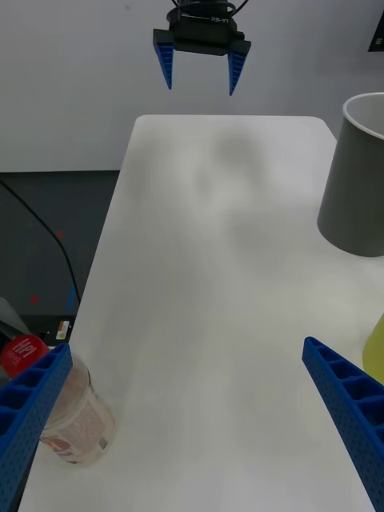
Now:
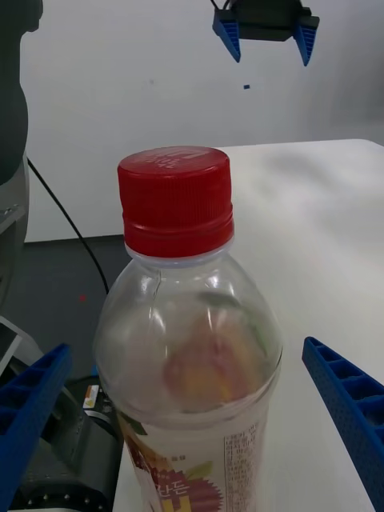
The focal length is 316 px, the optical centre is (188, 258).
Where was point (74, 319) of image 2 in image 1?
[51, 256]
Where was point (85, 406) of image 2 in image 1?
[58, 337]
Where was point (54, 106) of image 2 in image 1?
[20, 28]
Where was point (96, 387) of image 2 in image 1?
[67, 323]
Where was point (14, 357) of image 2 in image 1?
out of view
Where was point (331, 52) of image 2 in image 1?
out of view
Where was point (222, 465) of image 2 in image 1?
[61, 435]
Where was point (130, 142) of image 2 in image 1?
[106, 76]
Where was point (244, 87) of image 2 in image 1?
hidden
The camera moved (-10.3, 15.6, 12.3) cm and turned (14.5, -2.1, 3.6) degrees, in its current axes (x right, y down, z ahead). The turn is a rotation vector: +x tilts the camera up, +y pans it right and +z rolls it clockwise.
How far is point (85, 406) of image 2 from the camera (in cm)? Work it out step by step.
Same point in image 1: (58, 337)
Lens distortion: small
With the camera's turn undone = (58, 337) rotated by (-14.5, 2.1, -3.6) degrees = (67, 437)
Shift in y = 437 - 406 = 31 px
Pixels from centre = 437 - 258 = 179 px
Depth = (focal length * move down - pixels from centre * move ahead) / shift = (316 * 15.6 - 179 * 12.3) / 31 = (4929.6 - 2201.7) / 31 = 2727.9 / 31 = 88.0 cm
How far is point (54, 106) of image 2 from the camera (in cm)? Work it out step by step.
Same point in image 1: (20, 28)
Lens distortion: too large to triangulate
Depth by eye: about 167.6 cm
